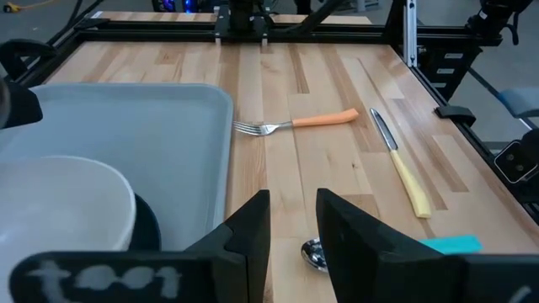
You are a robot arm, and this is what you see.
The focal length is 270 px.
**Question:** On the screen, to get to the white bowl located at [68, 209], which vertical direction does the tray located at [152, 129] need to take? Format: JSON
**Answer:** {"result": "down"}

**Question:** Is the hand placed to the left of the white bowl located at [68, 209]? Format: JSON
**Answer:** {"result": false}

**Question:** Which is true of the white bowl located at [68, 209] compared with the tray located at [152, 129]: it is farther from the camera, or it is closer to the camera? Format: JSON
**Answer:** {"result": "closer"}

